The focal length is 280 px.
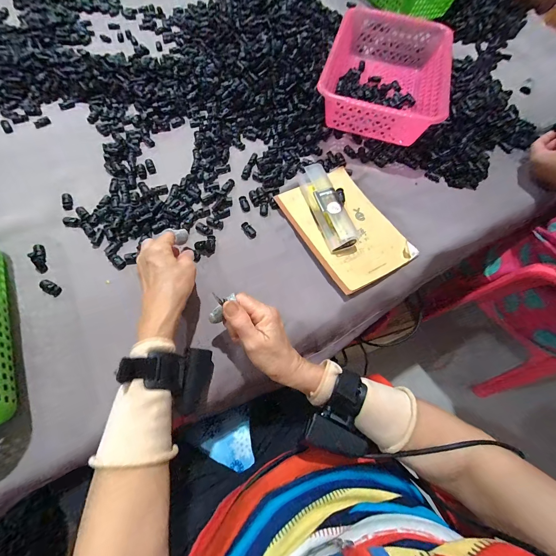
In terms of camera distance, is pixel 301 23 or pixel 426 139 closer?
pixel 426 139

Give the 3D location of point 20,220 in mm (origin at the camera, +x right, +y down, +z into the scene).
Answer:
(-402, -89, 429)

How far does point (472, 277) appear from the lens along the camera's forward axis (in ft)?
2.116

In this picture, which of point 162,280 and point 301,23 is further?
point 301,23

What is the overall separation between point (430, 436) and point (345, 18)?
725 millimetres

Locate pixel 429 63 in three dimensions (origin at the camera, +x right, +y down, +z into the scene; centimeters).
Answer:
(31.0, -44.1, 56.5)

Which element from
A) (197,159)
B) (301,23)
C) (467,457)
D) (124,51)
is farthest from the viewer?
(124,51)

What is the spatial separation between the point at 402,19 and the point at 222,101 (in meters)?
0.396

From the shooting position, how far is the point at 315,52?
57.2 cm

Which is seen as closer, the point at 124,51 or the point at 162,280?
the point at 162,280

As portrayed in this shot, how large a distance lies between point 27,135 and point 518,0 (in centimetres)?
126.9

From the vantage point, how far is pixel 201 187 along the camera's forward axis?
0.477 metres

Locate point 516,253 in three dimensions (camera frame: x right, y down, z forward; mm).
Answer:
(505, -52, 582)

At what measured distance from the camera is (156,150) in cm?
51.5

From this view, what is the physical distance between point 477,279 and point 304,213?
1.535 ft

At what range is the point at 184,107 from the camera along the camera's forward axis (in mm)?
558

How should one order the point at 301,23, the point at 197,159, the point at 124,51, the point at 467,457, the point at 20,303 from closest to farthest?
the point at 467,457
the point at 20,303
the point at 197,159
the point at 301,23
the point at 124,51

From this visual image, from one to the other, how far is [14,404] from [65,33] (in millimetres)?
810

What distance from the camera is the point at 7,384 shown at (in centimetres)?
31.0

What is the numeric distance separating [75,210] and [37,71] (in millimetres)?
360

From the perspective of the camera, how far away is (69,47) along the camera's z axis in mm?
617

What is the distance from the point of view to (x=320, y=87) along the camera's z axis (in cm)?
45.8

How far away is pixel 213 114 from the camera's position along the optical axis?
551 mm
